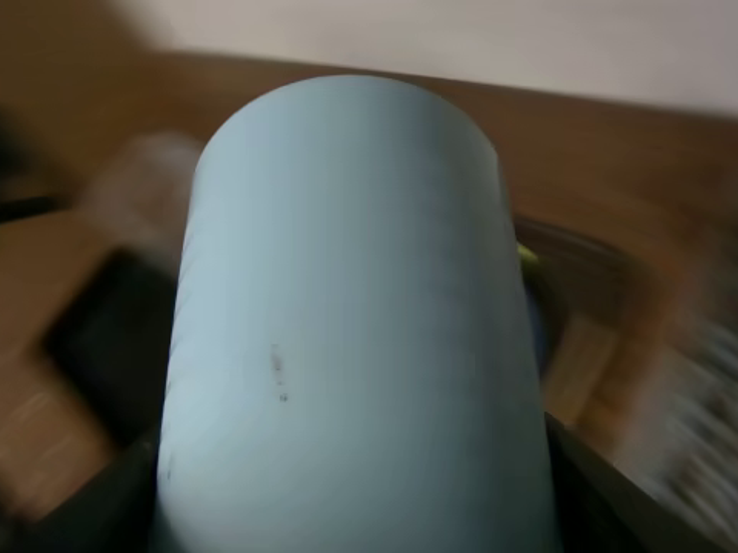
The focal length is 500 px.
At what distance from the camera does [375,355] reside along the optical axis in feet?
0.223

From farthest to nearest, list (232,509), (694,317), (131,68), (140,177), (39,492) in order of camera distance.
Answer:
(131,68)
(140,177)
(39,492)
(694,317)
(232,509)

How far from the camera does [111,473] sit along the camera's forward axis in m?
0.070

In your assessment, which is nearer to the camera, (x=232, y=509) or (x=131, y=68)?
(x=232, y=509)

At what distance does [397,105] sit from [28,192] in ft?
0.850

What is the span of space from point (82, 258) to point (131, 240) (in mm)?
96

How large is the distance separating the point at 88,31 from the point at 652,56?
0.958 metres

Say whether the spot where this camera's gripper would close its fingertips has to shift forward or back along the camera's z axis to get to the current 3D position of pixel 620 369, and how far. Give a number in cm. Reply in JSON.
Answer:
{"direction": "forward", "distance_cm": 32.8}

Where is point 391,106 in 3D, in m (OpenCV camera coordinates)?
(0.004, -0.030, 0.087)

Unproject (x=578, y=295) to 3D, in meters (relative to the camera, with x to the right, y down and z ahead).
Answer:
(0.194, 0.018, 0.463)

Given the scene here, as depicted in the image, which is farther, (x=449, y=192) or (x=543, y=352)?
(x=543, y=352)

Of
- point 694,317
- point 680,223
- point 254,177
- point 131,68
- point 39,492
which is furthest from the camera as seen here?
point 131,68

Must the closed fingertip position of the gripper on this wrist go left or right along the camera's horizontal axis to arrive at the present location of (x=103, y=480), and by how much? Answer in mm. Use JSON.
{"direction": "left", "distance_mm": 35}

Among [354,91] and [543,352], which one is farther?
[543,352]

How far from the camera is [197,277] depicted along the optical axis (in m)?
0.083

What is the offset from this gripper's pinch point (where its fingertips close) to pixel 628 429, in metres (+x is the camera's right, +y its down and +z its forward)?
(0.209, 0.088, 0.306)

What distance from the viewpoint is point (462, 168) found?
0.089 metres

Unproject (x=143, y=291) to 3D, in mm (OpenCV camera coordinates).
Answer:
(-308, 20, 677)

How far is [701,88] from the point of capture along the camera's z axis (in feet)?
1.610

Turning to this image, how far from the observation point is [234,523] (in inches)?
2.39

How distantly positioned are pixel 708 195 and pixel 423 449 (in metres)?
0.518

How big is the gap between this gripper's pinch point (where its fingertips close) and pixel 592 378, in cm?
38.6

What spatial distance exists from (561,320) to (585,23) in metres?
0.298

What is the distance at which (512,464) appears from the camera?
0.071 meters

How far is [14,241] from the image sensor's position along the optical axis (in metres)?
0.856

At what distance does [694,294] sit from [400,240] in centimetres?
45.0

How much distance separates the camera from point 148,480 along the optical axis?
0.237ft
